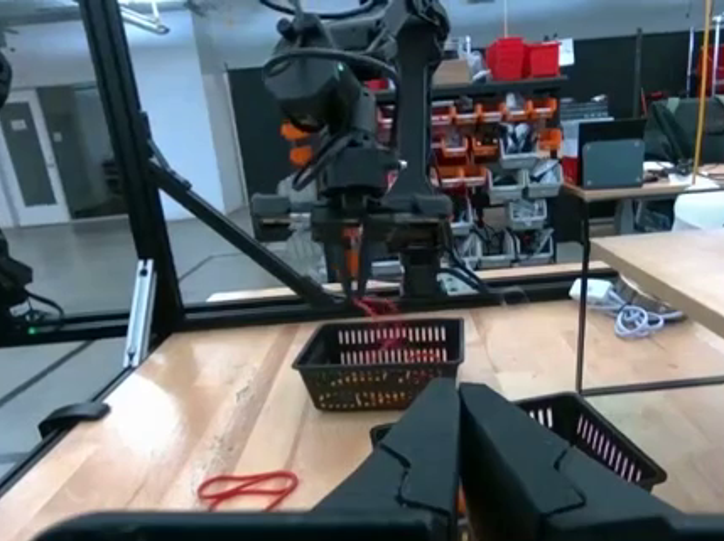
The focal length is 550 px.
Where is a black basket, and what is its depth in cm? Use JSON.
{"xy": [355, 368], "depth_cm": 49.4}
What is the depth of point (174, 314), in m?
0.763
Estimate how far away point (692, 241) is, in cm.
41.5
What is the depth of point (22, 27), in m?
3.983
